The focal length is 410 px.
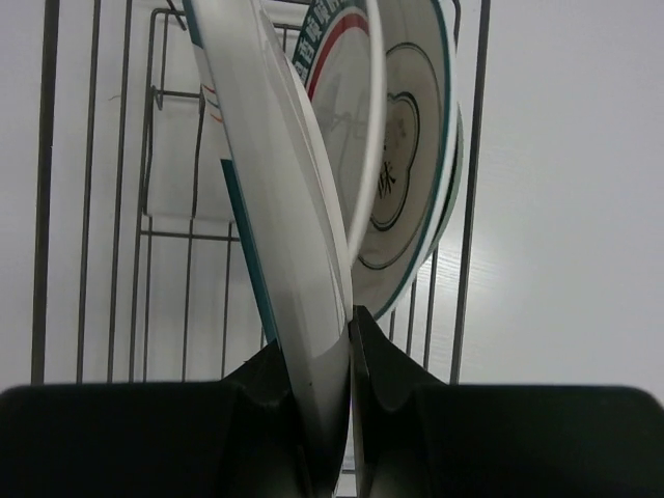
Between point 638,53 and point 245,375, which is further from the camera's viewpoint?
point 638,53

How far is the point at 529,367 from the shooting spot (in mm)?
377

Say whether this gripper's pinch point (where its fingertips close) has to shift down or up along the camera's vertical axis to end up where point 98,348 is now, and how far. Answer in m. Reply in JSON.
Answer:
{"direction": "down", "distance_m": 0.056}

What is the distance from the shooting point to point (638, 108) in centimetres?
37.6

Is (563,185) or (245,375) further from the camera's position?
(563,185)

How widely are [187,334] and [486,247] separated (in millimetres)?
271

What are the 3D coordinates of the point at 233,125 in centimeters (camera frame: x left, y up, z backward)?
(1.9, 2.3, -7.1)

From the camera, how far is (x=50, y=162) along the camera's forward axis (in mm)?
322

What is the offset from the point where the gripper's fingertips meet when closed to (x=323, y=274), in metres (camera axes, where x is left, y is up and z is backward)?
(0.001, 0.017, 0.064)

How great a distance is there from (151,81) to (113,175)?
0.083m

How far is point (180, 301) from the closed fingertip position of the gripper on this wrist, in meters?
0.231

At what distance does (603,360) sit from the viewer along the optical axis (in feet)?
1.262

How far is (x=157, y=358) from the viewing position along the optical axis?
0.340 m

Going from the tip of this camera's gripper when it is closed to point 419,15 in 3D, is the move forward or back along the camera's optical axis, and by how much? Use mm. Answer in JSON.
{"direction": "forward", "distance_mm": 26}

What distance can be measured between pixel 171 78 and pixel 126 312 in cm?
19.6

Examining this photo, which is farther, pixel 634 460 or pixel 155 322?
pixel 155 322

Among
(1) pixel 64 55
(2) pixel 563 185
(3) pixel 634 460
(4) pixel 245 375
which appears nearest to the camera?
(3) pixel 634 460

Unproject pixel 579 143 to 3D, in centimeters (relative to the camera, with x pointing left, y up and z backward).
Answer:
(-22.0, 10.1, -37.1)

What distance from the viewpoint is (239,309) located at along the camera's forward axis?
1.130 ft

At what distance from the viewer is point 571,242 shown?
1.230 ft

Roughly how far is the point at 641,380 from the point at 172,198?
46.4 centimetres

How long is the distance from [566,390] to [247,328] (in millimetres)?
331

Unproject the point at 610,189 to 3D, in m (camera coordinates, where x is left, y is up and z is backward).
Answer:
(-0.253, 0.060, -0.377)

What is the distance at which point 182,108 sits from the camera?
33.1cm

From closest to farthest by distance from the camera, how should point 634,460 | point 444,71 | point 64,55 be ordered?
1. point 634,460
2. point 444,71
3. point 64,55

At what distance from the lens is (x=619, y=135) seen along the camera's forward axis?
14.77 inches

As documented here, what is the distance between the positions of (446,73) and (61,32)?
0.324 meters
